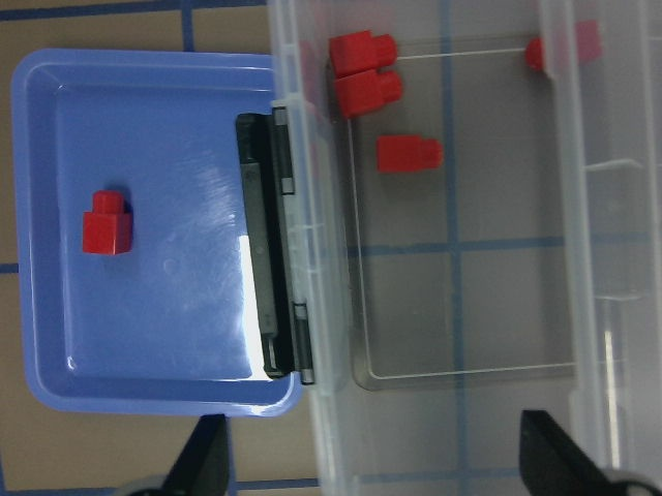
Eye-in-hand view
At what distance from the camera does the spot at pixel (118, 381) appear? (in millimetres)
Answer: 477 millimetres.
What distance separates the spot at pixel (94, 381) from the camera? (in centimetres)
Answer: 47.6 centimetres.
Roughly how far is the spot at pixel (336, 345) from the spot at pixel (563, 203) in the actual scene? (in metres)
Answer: 0.268 metres.
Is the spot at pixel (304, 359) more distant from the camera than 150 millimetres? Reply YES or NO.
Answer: YES.
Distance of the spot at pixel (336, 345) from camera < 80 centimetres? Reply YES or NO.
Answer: YES.
